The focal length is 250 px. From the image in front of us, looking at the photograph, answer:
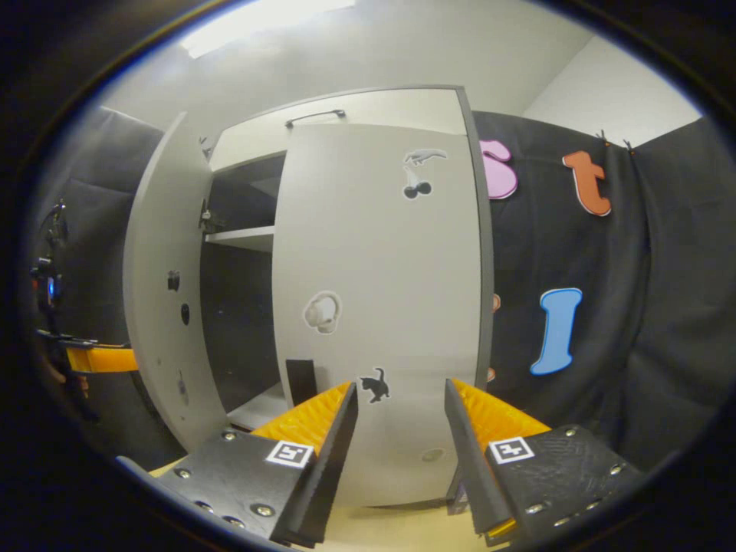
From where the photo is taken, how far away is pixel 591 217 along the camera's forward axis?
50.6 centimetres

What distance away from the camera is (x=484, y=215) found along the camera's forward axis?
301mm

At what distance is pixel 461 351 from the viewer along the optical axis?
0.991 ft

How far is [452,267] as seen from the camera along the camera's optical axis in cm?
30.7

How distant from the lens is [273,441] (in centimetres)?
6.9

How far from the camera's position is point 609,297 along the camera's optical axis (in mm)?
495

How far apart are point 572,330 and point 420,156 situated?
714 millimetres

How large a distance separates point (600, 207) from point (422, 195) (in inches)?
27.19

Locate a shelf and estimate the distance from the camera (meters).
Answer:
(244,238), 0.420 meters

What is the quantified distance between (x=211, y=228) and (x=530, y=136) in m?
0.958

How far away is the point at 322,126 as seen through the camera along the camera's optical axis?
12.75 inches

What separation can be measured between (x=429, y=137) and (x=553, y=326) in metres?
0.670

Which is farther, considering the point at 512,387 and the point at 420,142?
the point at 512,387

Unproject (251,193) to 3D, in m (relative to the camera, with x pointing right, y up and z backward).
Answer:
(-0.304, 0.238, -0.553)

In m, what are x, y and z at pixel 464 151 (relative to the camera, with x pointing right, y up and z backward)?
(0.139, 0.215, -0.306)

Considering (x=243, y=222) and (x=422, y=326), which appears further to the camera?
(x=243, y=222)

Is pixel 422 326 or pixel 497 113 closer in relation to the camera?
pixel 422 326

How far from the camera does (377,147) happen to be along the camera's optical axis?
31.7cm
